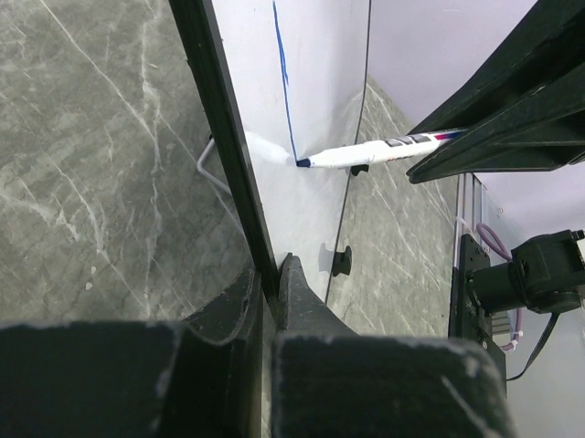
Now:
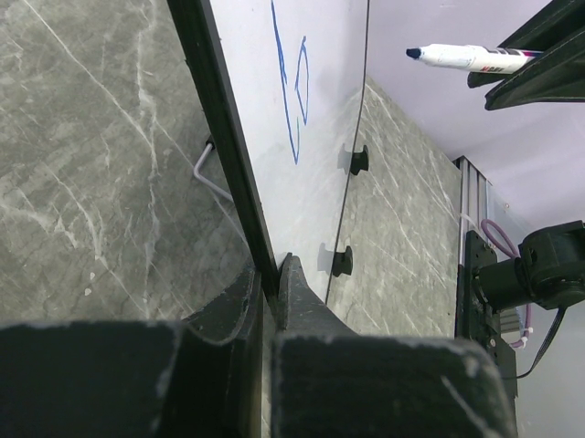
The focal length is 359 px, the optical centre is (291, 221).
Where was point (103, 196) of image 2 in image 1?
[106, 189]
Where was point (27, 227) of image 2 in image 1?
[28, 219]
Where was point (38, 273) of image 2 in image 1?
[39, 265]
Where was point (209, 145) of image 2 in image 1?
[212, 140]
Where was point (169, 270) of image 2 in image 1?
[170, 266]
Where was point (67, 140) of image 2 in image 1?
[69, 130]
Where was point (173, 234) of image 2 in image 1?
[175, 230]
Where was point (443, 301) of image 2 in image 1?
[438, 303]
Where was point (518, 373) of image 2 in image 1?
[508, 376]
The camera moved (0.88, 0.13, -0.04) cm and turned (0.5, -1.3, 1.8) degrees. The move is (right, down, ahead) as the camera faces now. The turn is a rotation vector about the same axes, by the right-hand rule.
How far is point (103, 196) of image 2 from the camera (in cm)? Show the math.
Match in image 1: (106, 189)
Lens distortion: small
Corrected for the turn = (106, 189) rotated by (-0.5, 1.3, -1.8) degrees = (115, 198)
Shift in x = 115 - 103 = 12 px
Pixels from centre = 115 - 291 = -176 px
Depth = (focal length * move right - pixels from centre * move ahead) / shift = (359 * 0.88 - (-176) * (-0.04)) / 12 = (315.92 - 7.04) / 12 = 308.88 / 12 = 25.7 cm
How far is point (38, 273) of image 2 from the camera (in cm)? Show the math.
Match in image 1: (39, 265)
Lens distortion: small
Corrected for the turn = (39, 265) rotated by (-0.5, 1.3, -1.8) degrees = (52, 275)
Shift in x = 52 - 38 = 14 px
Pixels from centre = 52 - 291 = -239 px
Depth = (focal length * move right - pixels from centre * move ahead) / shift = (359 * 0.88 - (-239) * (-0.04)) / 14 = (315.92 - 9.56) / 14 = 306.36 / 14 = 21.9 cm
